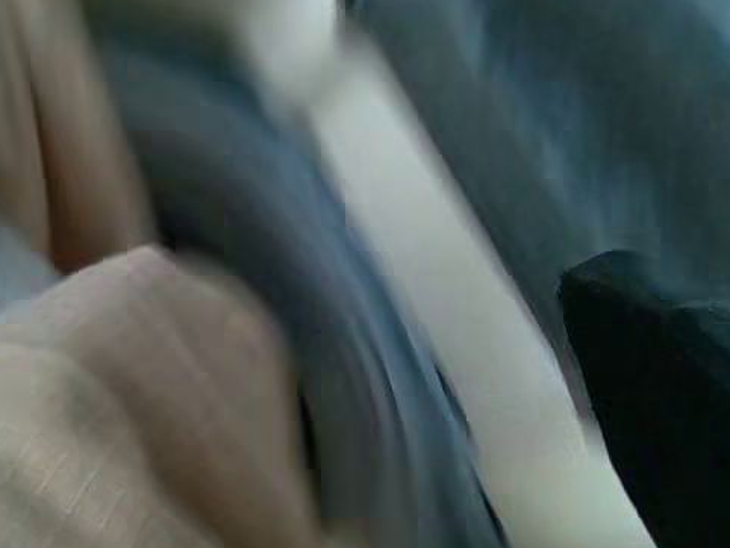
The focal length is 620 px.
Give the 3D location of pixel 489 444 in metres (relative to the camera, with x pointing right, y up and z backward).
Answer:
(0.077, -0.104, -0.389)

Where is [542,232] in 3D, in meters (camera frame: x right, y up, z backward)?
(0.097, 0.023, -0.341)

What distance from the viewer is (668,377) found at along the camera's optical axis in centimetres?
7.6

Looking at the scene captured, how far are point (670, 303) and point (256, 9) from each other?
36.7 cm

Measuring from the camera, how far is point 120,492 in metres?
0.073

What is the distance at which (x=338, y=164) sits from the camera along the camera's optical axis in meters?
0.424

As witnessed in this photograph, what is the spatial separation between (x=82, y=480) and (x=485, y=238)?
0.316 m

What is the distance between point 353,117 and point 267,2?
0.092 m

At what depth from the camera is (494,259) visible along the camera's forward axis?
36.6 cm

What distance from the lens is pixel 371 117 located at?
0.402 m

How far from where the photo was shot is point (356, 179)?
0.418 metres

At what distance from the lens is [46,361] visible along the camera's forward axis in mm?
79

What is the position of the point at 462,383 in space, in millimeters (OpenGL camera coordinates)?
(62, -69, -397)

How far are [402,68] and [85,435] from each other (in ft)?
1.140

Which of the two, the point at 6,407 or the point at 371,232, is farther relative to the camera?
the point at 371,232

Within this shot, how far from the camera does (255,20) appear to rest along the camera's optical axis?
0.388 m

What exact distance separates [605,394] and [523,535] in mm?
307

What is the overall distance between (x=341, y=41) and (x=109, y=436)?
1.215 ft

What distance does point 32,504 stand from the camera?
0.221 feet

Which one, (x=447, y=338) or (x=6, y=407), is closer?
(x=6, y=407)

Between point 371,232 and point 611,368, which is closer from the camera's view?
point 611,368
